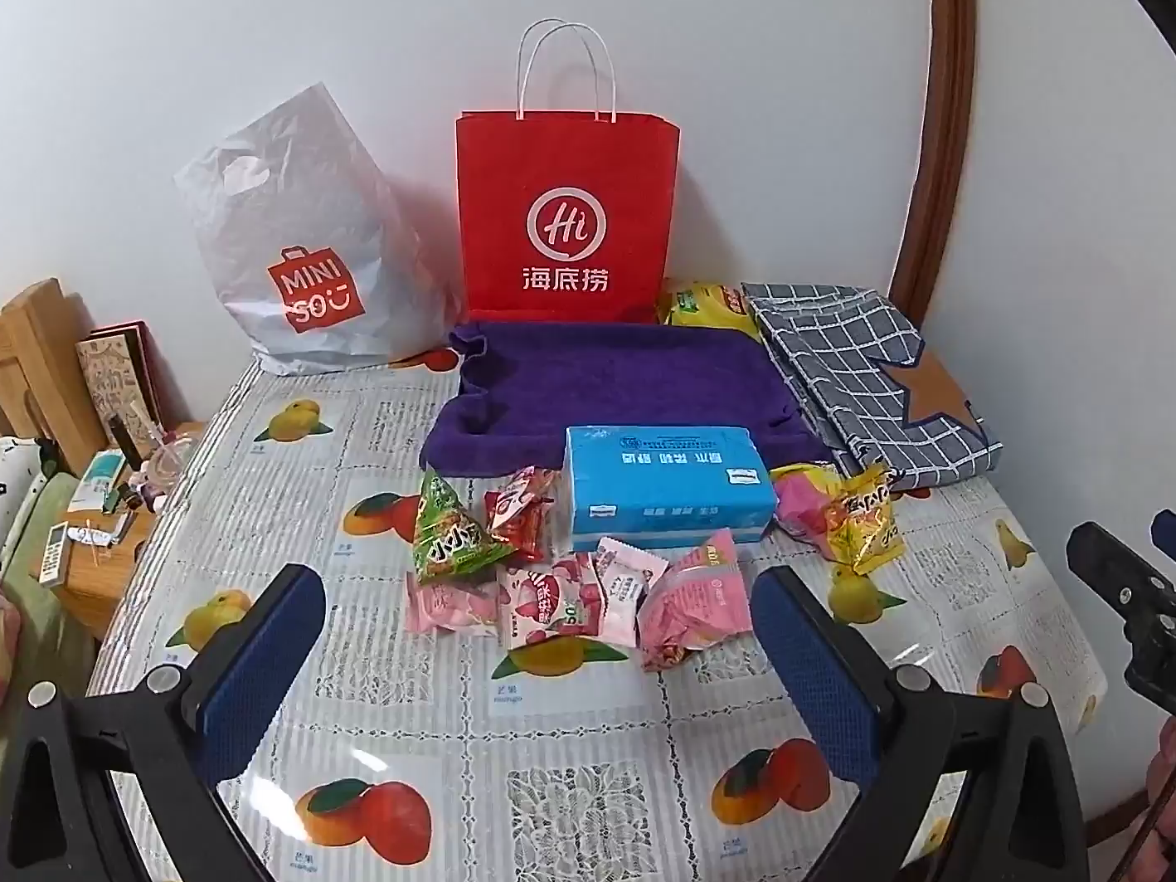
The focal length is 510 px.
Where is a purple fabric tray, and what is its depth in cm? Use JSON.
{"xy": [531, 381], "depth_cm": 54.4}
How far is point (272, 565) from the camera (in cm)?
35.0
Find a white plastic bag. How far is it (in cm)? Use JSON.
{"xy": [309, 253], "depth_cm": 45.6}
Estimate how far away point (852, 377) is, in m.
0.530
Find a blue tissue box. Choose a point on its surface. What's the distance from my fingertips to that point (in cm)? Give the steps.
Where the fingertips would meet: at (538, 557), depth ≈ 13.1 cm
Blue tissue box: at (637, 485), depth ≈ 35.2 cm
Ahead = object depth - fingertip depth = 35.2 - 13.1 = 22.1 cm
Right of the fingertips ≈ 6.9 cm
Down from the fingertips ≈ 0.8 cm
Total distance = √(ahead² + right² + down²) = √(22.1² + 6.9² + 0.8²) = 23.2 cm
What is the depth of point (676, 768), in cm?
24.4
